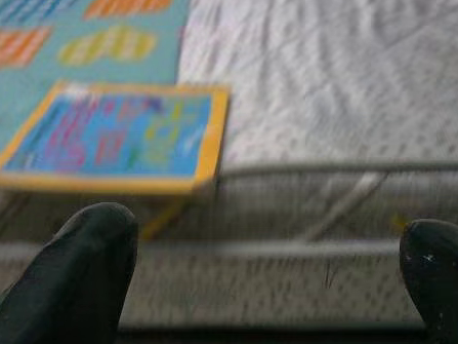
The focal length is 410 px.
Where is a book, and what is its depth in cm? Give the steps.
Location: (112, 138)
Endpoints: (15, 136), (221, 142)
Apparent span = √((221 - 15)² + (142 - 136)²) = 206 px
True span ≈ 19.0 cm
Depth = focal length × true span / apparent span = 410 × 19.0 / 206 = 37.8 cm
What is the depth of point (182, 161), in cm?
34.6
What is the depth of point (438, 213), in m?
0.347
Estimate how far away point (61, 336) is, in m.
0.062
